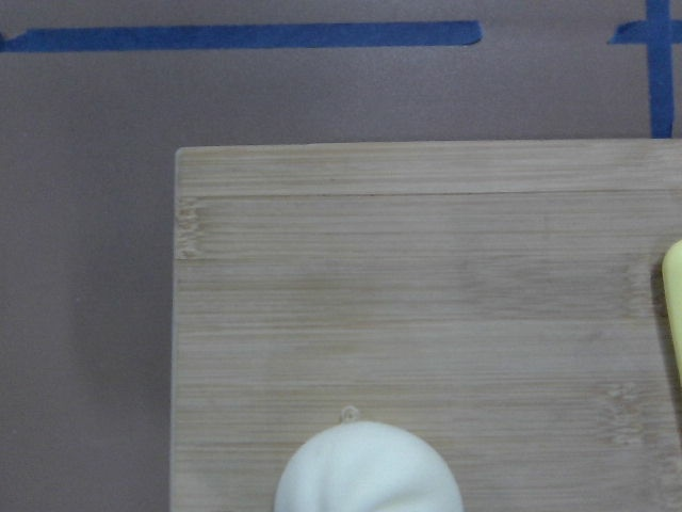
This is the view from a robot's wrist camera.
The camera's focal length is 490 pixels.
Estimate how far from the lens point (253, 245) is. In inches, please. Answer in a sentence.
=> Point (253, 245) sits 7.0in from the camera.
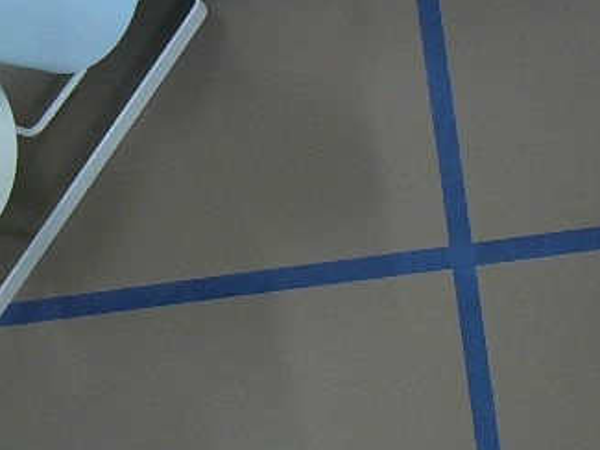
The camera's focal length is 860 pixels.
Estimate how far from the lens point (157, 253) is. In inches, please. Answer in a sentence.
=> Point (157, 253) sits 15.1in from the camera.
